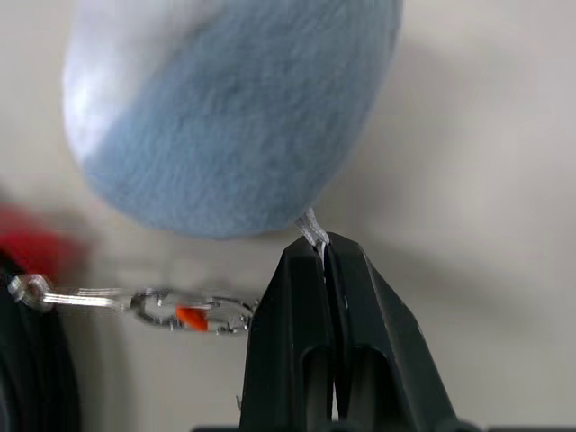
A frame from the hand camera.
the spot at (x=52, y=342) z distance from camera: 11 cm.
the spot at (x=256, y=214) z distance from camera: 7 cm.
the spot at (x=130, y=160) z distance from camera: 6 cm.
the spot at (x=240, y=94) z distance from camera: 6 cm.
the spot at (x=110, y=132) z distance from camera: 6 cm.
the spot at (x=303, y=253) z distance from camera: 7 cm.
